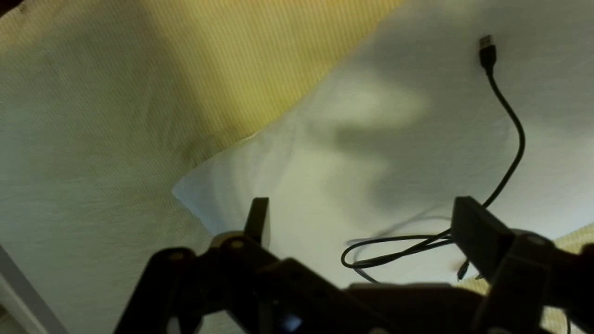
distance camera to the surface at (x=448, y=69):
36.8 cm
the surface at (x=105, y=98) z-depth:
63.4 cm
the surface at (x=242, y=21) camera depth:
54.3 cm
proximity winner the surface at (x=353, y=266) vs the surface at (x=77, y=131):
The surface at (x=353, y=266)
